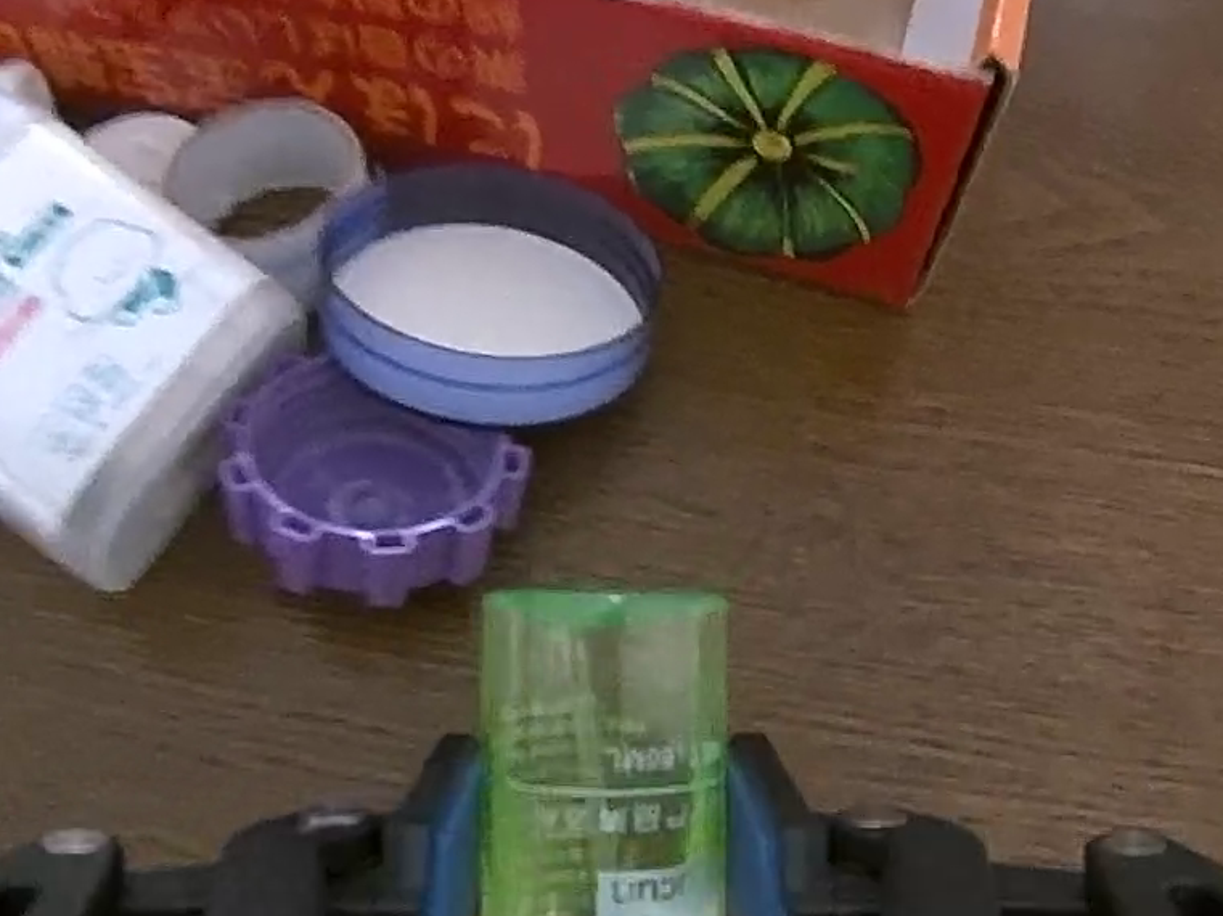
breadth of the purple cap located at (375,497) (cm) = 3.6
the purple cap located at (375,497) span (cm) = 5.2
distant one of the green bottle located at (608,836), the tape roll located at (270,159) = tape roll
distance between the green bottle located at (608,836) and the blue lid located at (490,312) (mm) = 135
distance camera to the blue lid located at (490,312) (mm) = 239
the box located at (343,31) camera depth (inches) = 9.0
